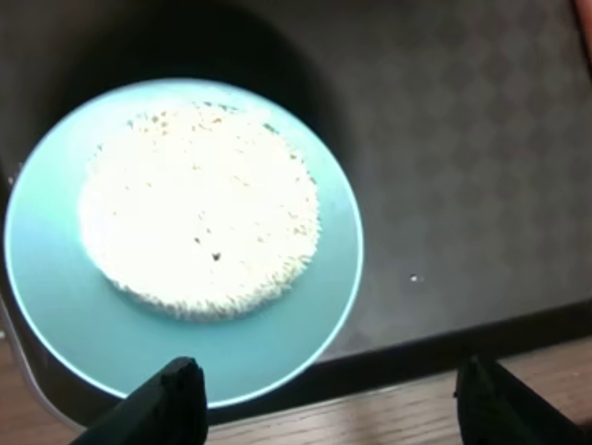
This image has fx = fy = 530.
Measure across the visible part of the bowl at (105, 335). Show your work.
Actual size ≈ 11.9 cm
Edges: (5, 222), (360, 259)
Size in pixels = √((360 − 5)² + (259 − 222)²) = 357 px
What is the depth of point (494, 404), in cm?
7.2
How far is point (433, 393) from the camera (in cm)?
26.7
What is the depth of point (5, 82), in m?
0.204
